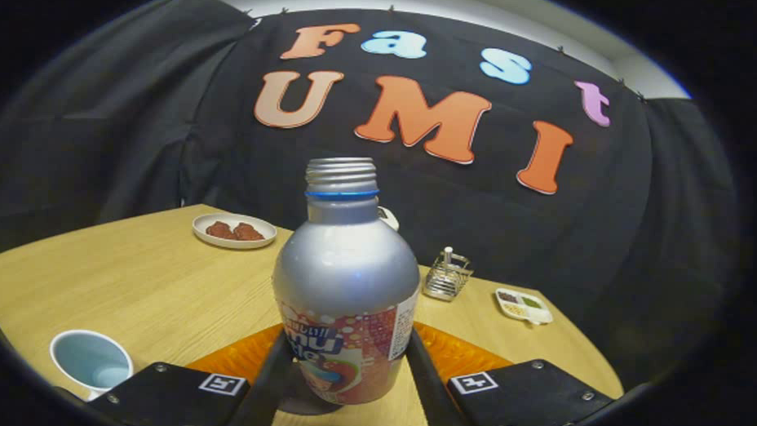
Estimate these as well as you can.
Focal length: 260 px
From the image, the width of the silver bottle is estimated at six centimetres.
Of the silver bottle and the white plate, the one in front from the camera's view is the silver bottle.
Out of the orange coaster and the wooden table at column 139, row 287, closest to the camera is the orange coaster.
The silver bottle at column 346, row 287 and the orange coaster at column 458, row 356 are seven centimetres apart.
